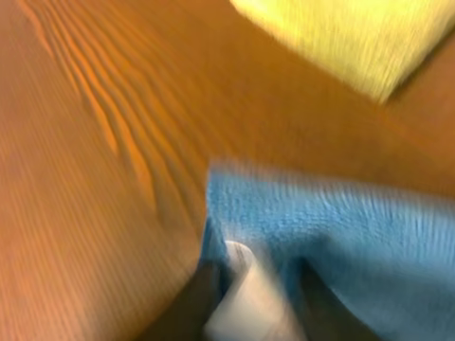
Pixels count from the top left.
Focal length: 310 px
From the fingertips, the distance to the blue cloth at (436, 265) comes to eight centimetres.
